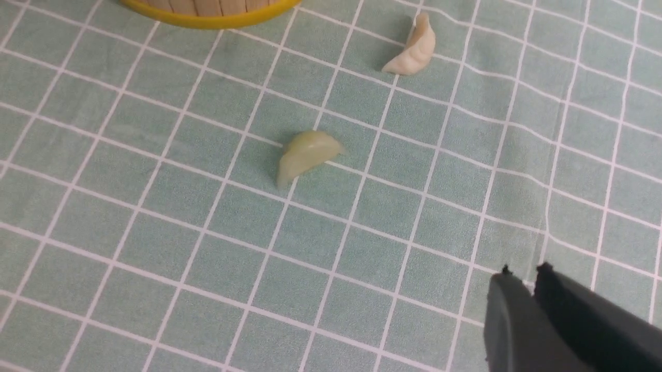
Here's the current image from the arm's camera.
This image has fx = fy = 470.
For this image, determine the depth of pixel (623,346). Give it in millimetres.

Somewhere near 82 millimetres.

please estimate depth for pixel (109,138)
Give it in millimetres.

That's 340 millimetres.

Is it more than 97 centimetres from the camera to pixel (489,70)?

no

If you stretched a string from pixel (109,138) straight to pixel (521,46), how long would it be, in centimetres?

Somewhere around 34 centimetres.

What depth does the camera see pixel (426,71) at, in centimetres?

Roughly 38 centimetres from the viewpoint.

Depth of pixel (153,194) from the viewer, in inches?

Looks like 13 inches.

